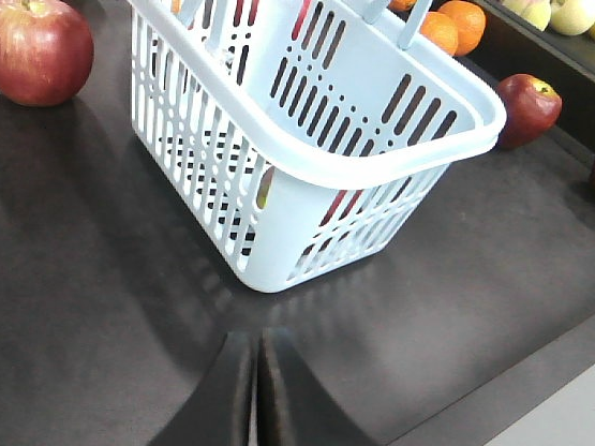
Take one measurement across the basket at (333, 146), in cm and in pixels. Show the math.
Real span ≈ 26.4 cm
Edge pixels: (146, 146), (492, 146)
Span in the image = 492 - 146 = 346 px
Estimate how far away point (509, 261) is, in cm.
49.6
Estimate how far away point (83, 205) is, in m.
0.411
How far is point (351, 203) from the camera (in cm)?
36.0
